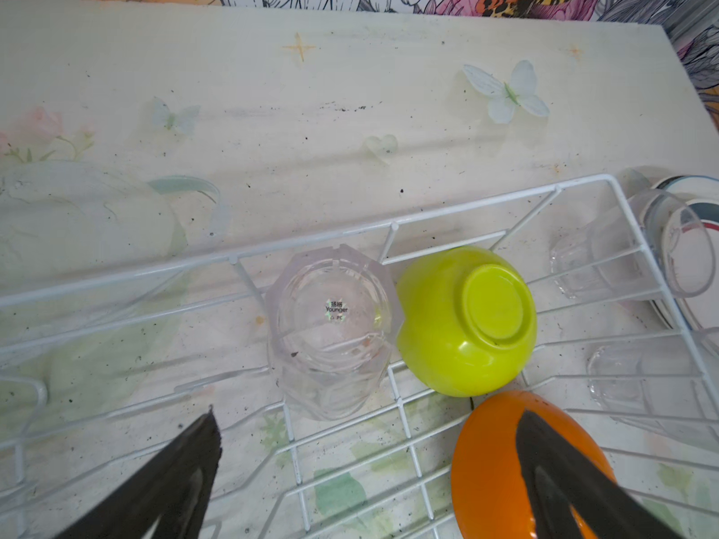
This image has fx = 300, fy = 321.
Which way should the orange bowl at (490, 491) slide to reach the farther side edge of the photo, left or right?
left
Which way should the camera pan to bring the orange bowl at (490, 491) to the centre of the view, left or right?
right
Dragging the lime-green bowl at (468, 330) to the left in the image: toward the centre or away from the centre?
toward the centre
